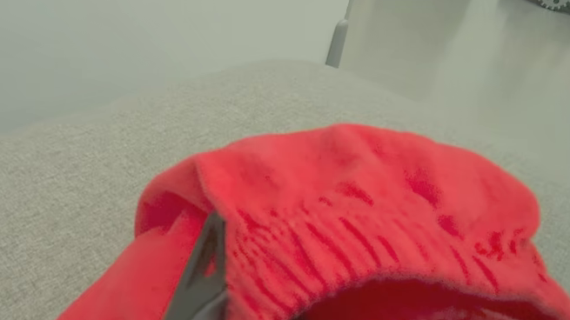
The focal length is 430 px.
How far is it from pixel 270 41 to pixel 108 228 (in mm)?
749

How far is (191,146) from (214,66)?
553 millimetres

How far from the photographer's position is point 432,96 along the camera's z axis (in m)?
1.459

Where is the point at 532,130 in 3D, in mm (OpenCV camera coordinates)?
(726, -82, 1385)

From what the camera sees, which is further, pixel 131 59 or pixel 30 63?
pixel 131 59

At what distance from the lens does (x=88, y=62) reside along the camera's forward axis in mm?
615

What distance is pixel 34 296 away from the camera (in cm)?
17.7

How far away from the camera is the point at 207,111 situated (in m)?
0.353

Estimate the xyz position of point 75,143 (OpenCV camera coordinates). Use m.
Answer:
(-0.146, -0.013, 0.283)

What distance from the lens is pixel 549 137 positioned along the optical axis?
4.468 feet

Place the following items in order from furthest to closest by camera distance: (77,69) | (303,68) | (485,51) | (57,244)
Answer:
1. (485,51)
2. (77,69)
3. (303,68)
4. (57,244)

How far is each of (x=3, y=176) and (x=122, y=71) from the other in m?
0.467

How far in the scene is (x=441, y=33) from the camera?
2021 mm

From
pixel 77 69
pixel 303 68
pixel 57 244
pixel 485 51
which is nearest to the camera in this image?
pixel 57 244

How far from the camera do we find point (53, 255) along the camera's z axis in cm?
19.8

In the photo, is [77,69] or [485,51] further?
[485,51]

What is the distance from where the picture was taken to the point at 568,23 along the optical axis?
8.131 feet

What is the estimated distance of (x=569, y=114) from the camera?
1515 mm

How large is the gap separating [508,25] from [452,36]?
438 millimetres

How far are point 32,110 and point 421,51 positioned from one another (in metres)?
1.539

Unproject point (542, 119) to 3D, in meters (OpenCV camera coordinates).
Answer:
(0.793, -0.121, 1.457)

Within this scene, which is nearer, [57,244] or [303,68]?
[57,244]

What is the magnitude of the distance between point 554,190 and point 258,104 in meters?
0.269
